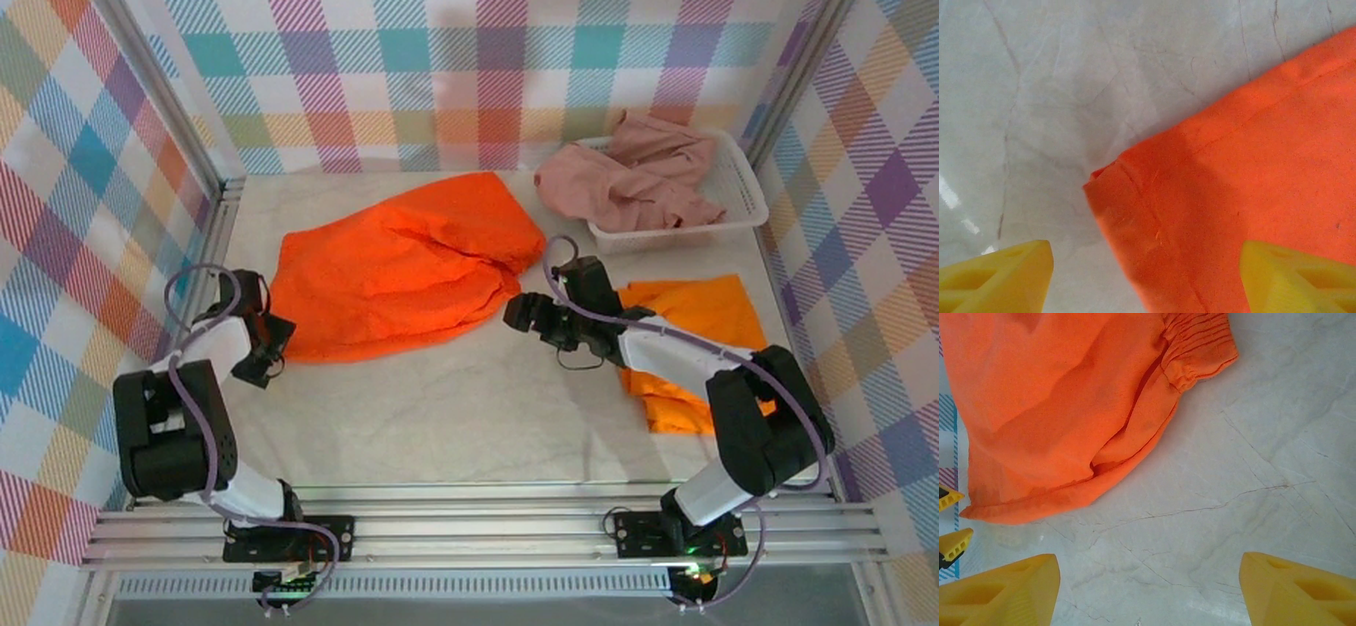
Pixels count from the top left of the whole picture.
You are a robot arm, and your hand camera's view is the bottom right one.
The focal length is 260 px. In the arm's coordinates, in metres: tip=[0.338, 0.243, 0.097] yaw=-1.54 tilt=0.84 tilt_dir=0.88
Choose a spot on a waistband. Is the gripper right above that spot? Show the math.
Waistband: pixel (1200, 345)
Spot straight below the gripper: (1233, 533)
Offset right in the image ≈ -0.003 m
Offset up in the image ≈ 0.103 m
Image right, in the arm's axes = (cos(yaw), sin(yaw)) = (cos(-1.54), sin(-1.54)) = (0.031, -1.000)
Image up, in the arm's axes = (-sin(yaw), cos(yaw)) = (1.000, 0.031)
Move = offset right * image right + offset up * image up = -0.003 * (0.031, -1.000) + 0.103 * (1.000, 0.031) = (0.103, 0.006) m
Goal = tip + move = (0.338, 0.243) + (0.103, 0.006) = (0.441, 0.249) m
Distance to move = sqrt(0.103^2 + 0.006^2) = 0.103 m
Lined up (within 0.02 m)? 0.103 >= 0.02, so no
